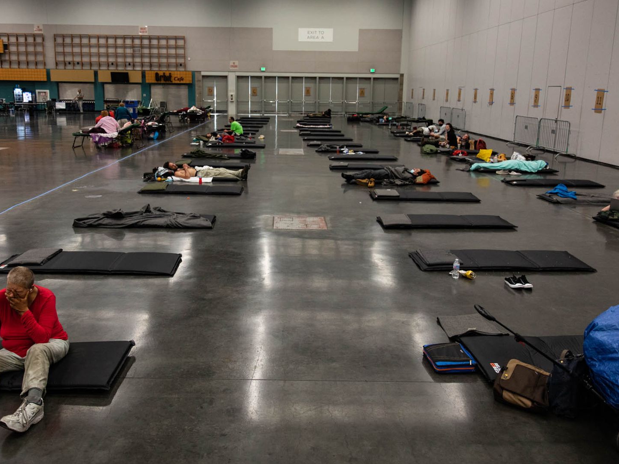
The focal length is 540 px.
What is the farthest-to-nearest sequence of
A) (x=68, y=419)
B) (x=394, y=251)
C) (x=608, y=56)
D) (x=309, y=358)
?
(x=608, y=56)
(x=394, y=251)
(x=309, y=358)
(x=68, y=419)

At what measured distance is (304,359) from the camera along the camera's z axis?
4.18m

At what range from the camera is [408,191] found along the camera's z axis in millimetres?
10731

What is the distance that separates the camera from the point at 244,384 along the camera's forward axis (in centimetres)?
380

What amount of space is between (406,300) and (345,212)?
3.88 m

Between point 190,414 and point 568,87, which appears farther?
point 568,87

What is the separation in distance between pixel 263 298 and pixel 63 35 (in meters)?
36.3

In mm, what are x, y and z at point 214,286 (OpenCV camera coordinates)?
(-1000, 573, 5658)

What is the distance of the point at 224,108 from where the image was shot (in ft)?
123

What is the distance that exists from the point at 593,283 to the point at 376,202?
456 centimetres

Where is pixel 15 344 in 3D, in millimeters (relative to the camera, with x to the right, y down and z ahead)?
(-2042, 784, 3692)

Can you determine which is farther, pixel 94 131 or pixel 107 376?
pixel 94 131

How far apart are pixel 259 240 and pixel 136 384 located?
3783 mm

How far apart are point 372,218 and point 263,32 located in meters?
30.7

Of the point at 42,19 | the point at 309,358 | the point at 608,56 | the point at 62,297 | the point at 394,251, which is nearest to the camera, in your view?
the point at 309,358

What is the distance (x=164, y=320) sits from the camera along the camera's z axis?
4817 millimetres

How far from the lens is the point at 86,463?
296 cm

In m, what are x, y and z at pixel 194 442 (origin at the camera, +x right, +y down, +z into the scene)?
(-0.68, 1.24, 3.16)

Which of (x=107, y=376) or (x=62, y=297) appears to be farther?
(x=62, y=297)

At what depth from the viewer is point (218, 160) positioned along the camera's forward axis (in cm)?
1440

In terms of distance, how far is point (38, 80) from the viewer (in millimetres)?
35166

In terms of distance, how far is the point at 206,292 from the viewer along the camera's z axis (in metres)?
5.48

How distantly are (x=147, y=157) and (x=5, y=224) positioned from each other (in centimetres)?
741
